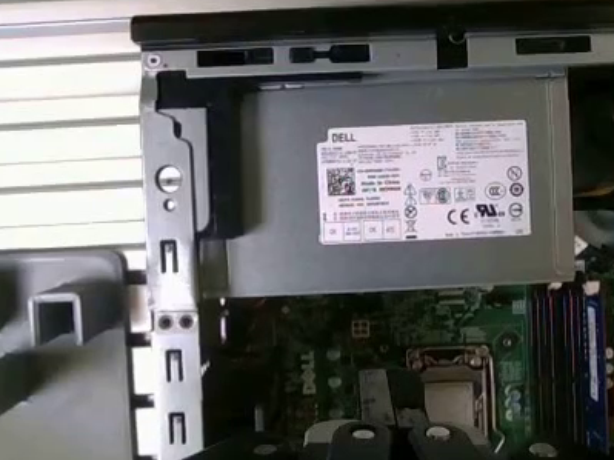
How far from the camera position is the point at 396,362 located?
369 millimetres

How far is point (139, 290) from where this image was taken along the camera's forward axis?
38.9 centimetres

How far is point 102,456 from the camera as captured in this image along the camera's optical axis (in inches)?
15.47

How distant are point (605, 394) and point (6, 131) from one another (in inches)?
15.38

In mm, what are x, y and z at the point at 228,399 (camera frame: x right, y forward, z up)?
(-30, 236, -64)

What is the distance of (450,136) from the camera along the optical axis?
220 mm

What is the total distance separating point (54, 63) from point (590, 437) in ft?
1.30

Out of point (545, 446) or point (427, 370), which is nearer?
point (545, 446)

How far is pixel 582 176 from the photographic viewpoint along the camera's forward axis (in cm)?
36.6

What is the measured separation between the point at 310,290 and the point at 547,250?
0.09 metres

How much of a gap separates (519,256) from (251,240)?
0.10 m

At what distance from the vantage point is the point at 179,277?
213 mm

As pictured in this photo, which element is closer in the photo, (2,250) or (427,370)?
(427,370)

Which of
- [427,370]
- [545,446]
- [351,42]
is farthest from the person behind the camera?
[427,370]

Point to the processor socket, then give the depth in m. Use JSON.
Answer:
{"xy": [447, 391], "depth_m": 0.365}

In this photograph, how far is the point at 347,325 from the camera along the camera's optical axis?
37.0 centimetres

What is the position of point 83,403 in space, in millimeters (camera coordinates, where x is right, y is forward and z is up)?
(-139, 391, -108)

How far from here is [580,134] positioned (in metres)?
0.36
